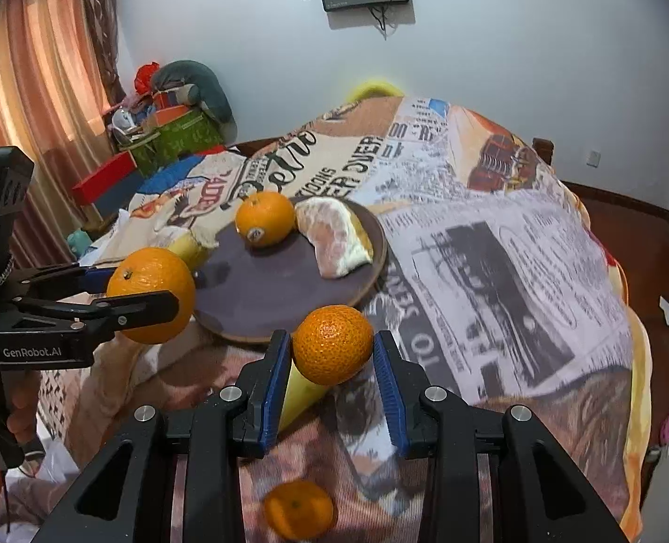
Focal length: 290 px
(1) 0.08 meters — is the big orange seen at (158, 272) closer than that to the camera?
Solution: no
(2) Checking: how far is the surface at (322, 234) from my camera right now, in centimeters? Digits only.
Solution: 27.1
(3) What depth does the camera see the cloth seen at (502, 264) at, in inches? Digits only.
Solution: 9.4
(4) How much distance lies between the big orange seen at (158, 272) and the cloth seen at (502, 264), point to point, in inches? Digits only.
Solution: 11.0
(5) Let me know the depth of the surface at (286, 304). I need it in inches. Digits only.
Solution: 9.3
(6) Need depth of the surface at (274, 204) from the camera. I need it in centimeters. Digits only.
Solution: 27.5
